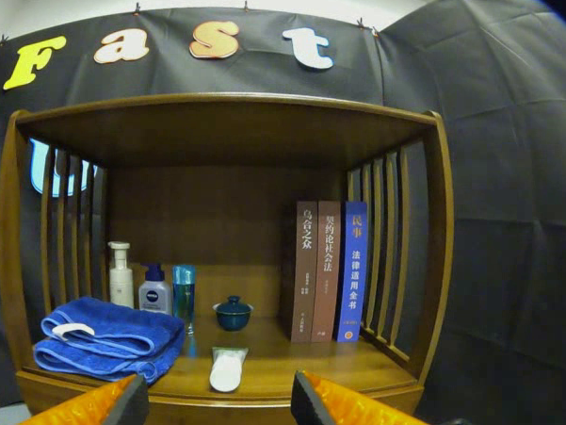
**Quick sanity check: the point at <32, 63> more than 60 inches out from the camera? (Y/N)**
N

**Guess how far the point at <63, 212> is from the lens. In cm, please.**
40.3 centimeters from the camera.

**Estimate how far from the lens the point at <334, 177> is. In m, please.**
About 0.698 meters.

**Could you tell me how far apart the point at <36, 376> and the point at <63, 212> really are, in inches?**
Around 11.6 inches.

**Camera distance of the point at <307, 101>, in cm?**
Approximately 33.0 centimeters.

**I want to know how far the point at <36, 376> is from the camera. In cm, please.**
23.8 centimeters or so.

